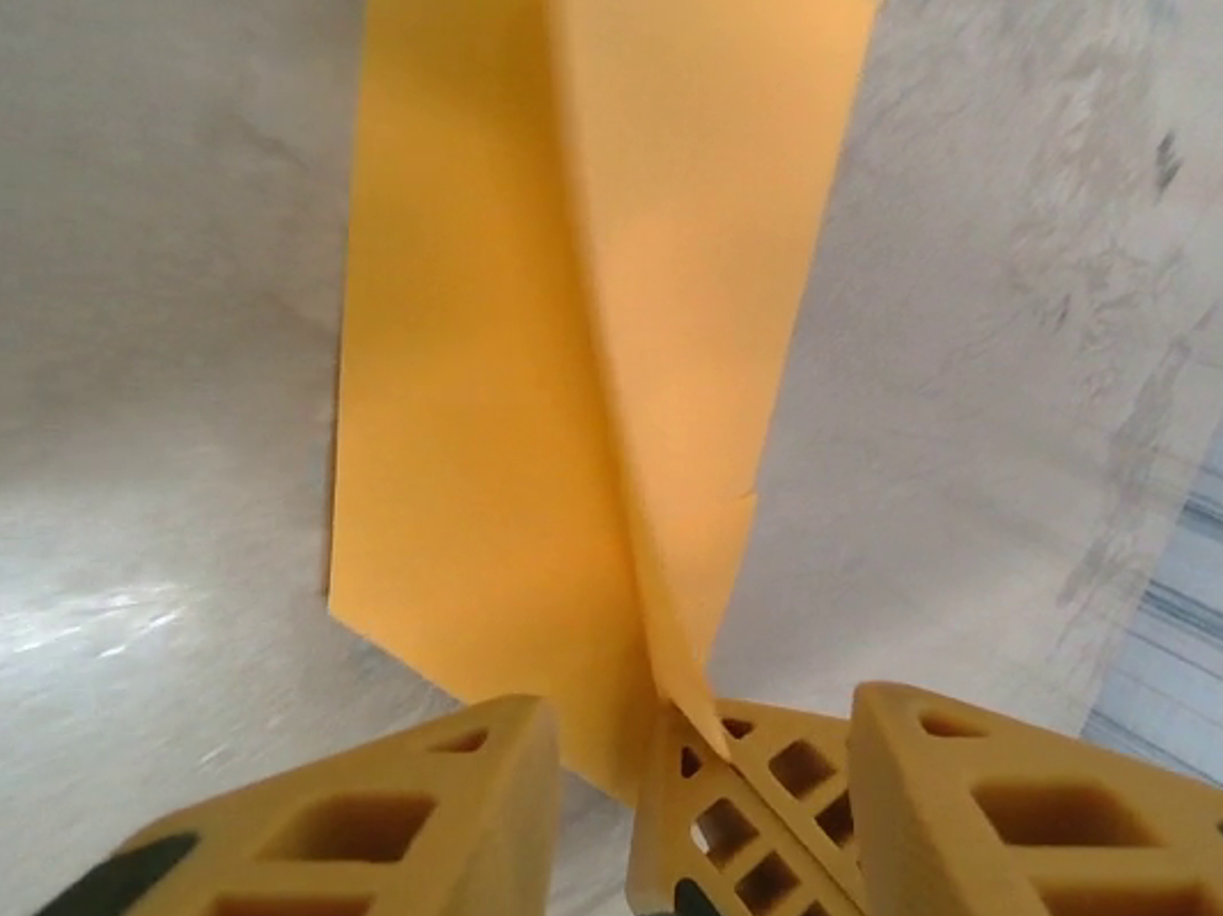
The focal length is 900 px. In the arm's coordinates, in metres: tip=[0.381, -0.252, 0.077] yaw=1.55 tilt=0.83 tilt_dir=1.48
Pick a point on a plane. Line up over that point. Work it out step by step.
Plane: at (558, 311)
Spot straight below the gripper: (395, 498)
Error right in the image ≈ 0.031 m
Error up in the image ≈ 0.021 m
Image right, in the arm's axes = (cos(yaw), sin(yaw)) = (cos(1.55), sin(1.55)) = (0.021, 1.000)
Image up, in the arm's axes = (-sin(yaw), cos(yaw)) = (-1.000, 0.021)
Move = error right × image right + error up × image up = 0.031 × (0.021, 1.000) + 0.021 × (-1.000, 0.021) = (-0.020, 0.031) m
New position = tip + move = (0.381, -0.252) + (-0.020, 0.031) = (0.361, -0.221) m
Distance to move = √((-0.020)² + 0.031²) = 0.037 m
Lined up already (within 0.02 m)? 0.037 ≥ 0.02, so no
